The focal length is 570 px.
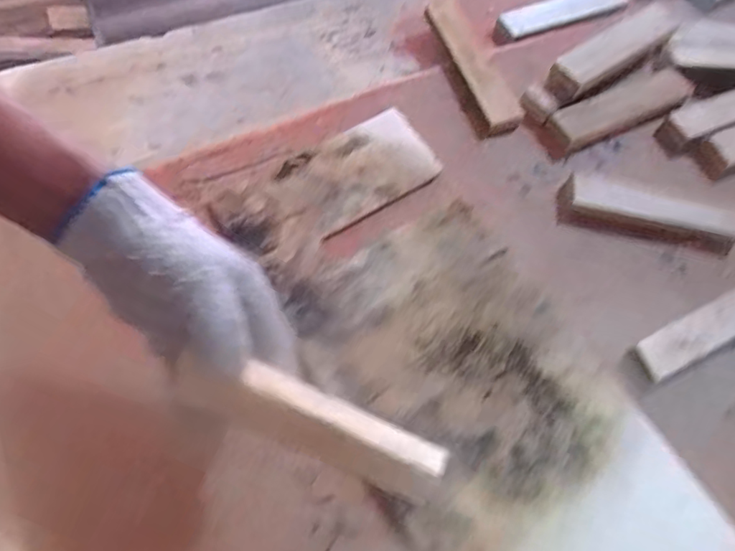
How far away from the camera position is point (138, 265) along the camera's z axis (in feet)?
1.02

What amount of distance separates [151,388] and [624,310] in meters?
0.38

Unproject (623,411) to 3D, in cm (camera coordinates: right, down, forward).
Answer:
(19.6, 10.4, 44.1)

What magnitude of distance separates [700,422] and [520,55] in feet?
1.24

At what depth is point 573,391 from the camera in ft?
1.44

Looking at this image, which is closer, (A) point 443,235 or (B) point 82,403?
(B) point 82,403

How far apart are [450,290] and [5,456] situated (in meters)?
0.34

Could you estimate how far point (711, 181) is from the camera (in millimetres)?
546

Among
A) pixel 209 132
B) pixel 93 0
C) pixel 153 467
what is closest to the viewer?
pixel 153 467

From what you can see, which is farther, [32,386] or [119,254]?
[32,386]

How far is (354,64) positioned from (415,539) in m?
0.45

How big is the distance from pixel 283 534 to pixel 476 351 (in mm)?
193

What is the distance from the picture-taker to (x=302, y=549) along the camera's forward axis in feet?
1.28

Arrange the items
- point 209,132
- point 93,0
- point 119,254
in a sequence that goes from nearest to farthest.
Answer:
point 119,254
point 209,132
point 93,0

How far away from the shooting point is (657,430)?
0.44 meters

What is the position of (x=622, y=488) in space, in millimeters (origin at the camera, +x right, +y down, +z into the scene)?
(185, 155, 416)

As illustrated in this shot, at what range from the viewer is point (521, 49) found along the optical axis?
1.931 ft

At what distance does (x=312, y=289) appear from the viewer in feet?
1.49

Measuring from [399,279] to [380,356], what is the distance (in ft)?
0.22

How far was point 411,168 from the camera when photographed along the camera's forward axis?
512 mm

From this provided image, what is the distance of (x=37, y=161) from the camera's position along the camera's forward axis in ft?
1.07

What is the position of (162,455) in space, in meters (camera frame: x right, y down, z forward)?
(-0.147, 0.129, 0.413)

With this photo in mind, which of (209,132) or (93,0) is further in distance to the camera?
(93,0)
